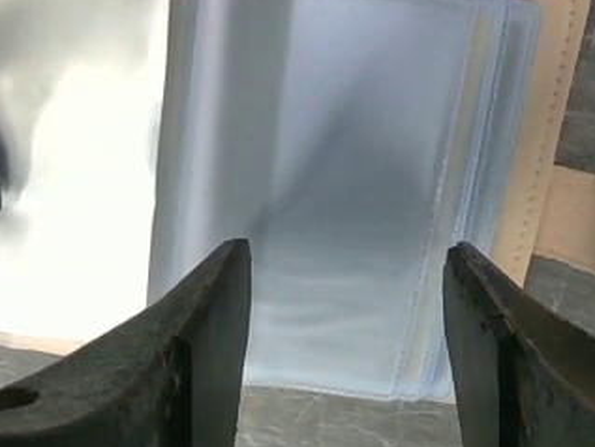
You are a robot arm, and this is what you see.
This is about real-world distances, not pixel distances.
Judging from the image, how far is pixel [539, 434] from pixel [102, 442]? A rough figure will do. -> ~43 mm.
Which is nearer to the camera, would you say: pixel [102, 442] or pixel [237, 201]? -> Pixel [102, 442].
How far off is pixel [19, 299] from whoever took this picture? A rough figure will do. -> ~178 mm.
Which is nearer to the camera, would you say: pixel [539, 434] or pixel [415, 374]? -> Pixel [539, 434].
